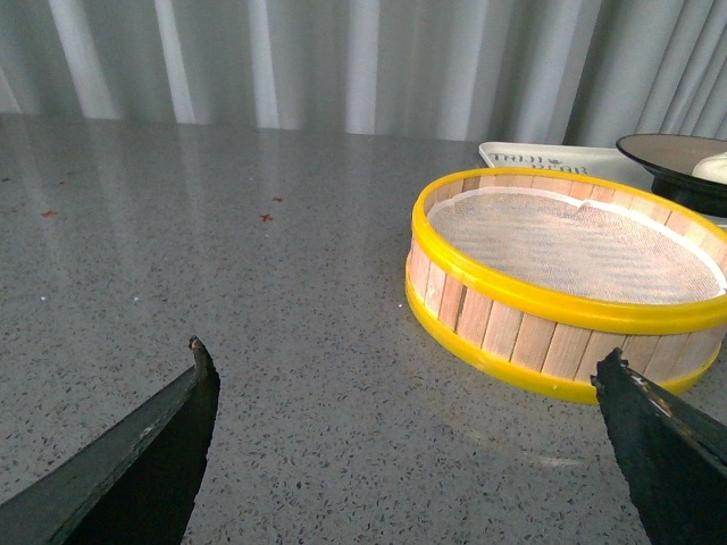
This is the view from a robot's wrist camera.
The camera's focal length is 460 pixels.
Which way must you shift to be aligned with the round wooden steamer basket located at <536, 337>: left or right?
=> right
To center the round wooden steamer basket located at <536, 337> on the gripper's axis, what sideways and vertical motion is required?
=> 8.7 cm to the right, 8.3 cm down
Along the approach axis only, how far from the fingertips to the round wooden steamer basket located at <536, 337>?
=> ~12.2 cm
